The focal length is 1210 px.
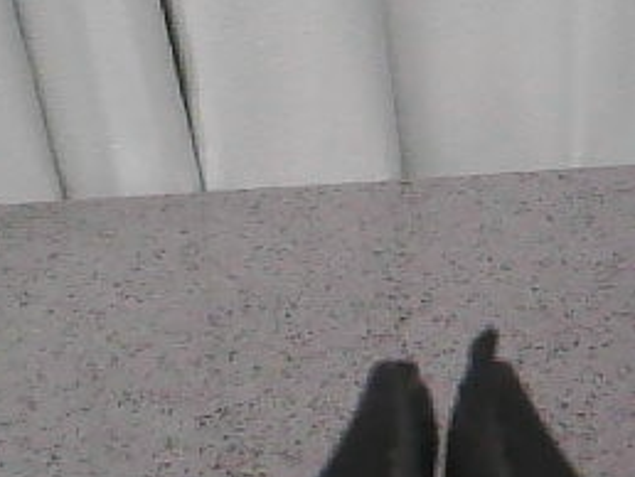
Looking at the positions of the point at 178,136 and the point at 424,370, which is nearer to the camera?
the point at 424,370

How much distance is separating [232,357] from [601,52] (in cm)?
23.7

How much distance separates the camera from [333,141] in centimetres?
62.6

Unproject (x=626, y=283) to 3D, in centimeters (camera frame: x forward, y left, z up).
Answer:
(53.6, -13.7, -2.1)

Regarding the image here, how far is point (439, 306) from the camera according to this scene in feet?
1.76

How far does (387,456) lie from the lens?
0.09 metres

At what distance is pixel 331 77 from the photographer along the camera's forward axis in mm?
606

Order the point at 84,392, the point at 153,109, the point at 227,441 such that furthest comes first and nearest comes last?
the point at 153,109 > the point at 84,392 > the point at 227,441

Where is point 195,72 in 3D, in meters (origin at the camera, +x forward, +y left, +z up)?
(0.606, 0.060, 0.083)

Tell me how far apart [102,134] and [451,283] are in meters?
0.20

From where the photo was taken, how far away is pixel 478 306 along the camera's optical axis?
20.98 inches

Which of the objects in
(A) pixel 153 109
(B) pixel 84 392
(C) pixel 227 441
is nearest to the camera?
(C) pixel 227 441

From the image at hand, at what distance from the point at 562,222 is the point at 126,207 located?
22.1 cm

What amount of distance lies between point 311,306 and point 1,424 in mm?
134

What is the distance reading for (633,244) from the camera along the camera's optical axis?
0.56m

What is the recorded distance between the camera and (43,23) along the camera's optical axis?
605mm

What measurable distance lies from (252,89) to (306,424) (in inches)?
7.80

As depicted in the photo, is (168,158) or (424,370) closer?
(424,370)

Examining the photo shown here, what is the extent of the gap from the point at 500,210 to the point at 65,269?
8.25 inches

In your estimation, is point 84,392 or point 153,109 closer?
point 84,392

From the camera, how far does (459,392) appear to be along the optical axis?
0.10 meters

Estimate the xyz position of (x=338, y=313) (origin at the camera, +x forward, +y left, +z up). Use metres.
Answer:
(0.538, -0.009, -0.032)

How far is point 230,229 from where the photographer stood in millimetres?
605
